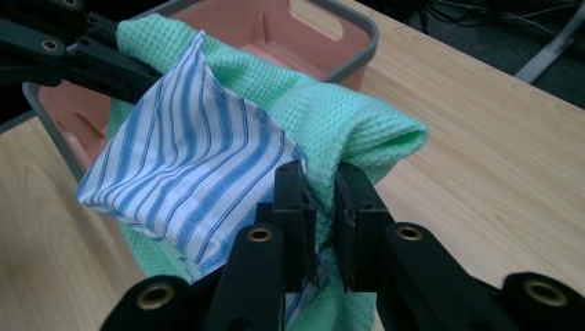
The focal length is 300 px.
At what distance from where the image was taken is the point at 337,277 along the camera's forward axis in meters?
0.093

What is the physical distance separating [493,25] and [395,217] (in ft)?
5.612

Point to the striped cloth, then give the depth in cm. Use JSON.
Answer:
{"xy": [186, 166], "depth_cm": 12.3}

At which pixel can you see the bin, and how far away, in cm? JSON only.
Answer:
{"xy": [276, 28], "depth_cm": 37.8}

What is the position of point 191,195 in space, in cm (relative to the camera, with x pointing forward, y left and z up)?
(11.2, 3.8, -1.1)

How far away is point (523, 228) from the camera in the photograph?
0.256 metres

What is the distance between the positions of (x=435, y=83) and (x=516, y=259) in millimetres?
208

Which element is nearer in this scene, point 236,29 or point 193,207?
point 193,207

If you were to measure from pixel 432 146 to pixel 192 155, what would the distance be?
10.25 inches

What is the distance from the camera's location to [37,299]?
0.240 meters

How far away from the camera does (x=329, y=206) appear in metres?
0.091

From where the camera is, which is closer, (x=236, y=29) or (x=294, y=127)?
(x=294, y=127)

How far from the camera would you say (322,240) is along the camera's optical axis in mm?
91

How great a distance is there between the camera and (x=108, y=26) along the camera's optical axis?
0.137 meters

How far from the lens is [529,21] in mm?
1472

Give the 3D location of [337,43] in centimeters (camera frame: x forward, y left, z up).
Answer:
(31.8, -4.8, 12.9)

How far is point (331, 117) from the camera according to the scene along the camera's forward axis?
0.097 meters

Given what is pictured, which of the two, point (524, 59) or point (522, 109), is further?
point (524, 59)

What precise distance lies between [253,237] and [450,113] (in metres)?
0.327
